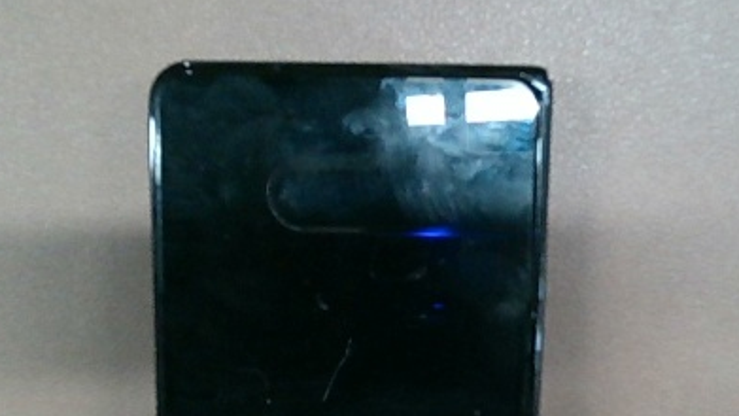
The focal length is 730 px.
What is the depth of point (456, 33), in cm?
13.6
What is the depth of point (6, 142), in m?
0.140
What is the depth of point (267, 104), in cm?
11.8
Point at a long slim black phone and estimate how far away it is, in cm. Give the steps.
Position in the image: (350, 212)
Edge pixels: (159, 398), (535, 398)
Size in pixels = 535 − 159 = 376 px
Physical size ≈ 6.5 cm
Distance from the camera = focal length × physical size / size in pixels = 730 × 6.5 / 376 = 12.6 cm
